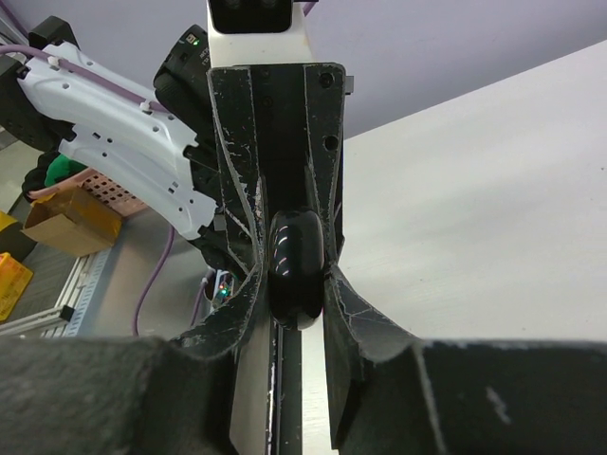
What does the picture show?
A gripper holds a glossy black rounded object near a pale flat surface, with a white and black robot arm, a cardboard box and a pink basket in the background.
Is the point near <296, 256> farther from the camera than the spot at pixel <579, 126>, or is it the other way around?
My answer is the spot at pixel <579, 126>.
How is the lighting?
Fairly bright and even.
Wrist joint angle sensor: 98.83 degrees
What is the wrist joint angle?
The wrist joint angle is 98.83 degrees.
